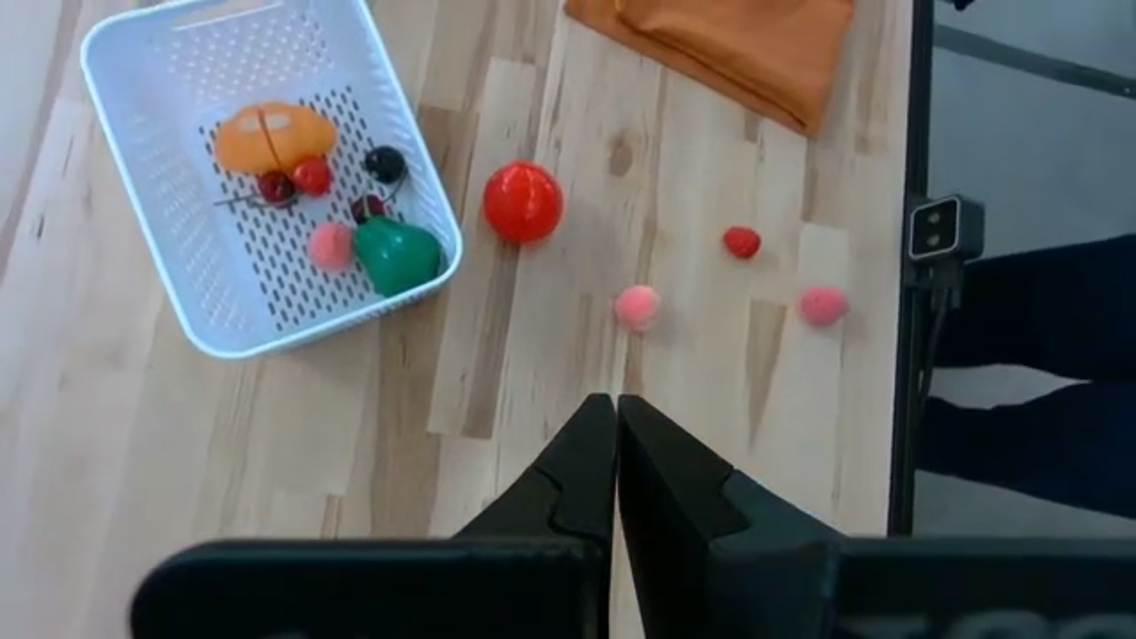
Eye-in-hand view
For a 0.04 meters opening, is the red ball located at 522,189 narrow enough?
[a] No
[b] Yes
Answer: a
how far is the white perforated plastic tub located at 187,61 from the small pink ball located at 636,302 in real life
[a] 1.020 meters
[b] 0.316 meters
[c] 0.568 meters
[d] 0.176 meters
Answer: b
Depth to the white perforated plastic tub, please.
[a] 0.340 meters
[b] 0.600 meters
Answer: a
